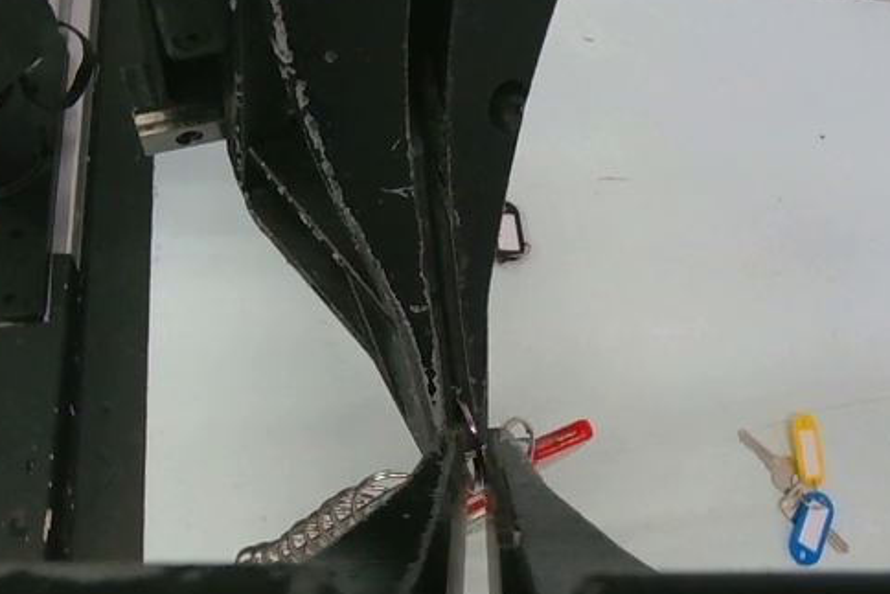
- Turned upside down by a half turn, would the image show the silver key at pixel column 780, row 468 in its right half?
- No.
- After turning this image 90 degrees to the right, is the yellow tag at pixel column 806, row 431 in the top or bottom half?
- Bottom.
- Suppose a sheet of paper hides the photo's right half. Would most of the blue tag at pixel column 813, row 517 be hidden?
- Yes.
